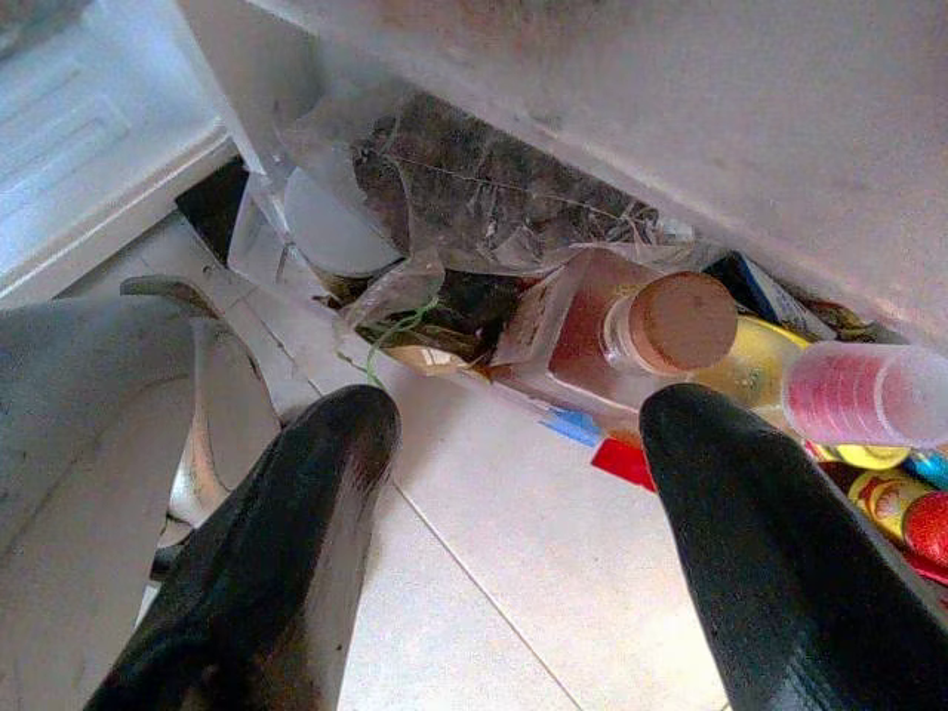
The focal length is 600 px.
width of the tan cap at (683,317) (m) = 0.034
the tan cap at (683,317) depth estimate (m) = 0.189
